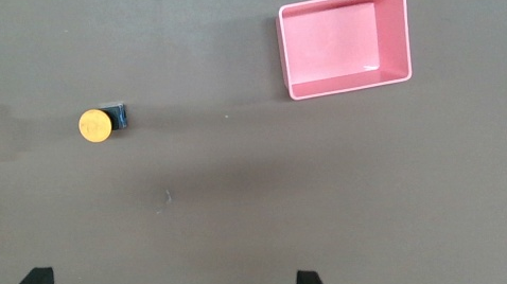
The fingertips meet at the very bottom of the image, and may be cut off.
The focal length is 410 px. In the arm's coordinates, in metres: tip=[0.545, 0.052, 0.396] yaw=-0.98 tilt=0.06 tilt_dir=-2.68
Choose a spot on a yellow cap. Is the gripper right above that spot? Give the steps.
Yellow cap: pixel (93, 122)
Going straight down, the gripper lands at: (197, 123)
Error right in the picture ≈ -0.118 m
Error up in the picture ≈ 0.016 m
Picture right, in the arm's axes = (cos(yaw), sin(yaw)) = (cos(-0.98), sin(-0.98)) = (0.557, -0.830)
Picture up, in the arm's axes = (-sin(yaw), cos(yaw)) = (0.830, 0.557)
Move = error right × picture right + error up × picture up = -0.118 × (0.557, -0.830) + 0.016 × (0.830, 0.557) = (-0.052, 0.107) m
New position = tip + move = (0.545, 0.052) + (-0.052, 0.107) = (0.493, 0.159) m
Length of the move = √((-0.052)² + 0.107²) = 0.119 m
Lined up (within 0.02 m)? 0.119 ≥ 0.02, so no
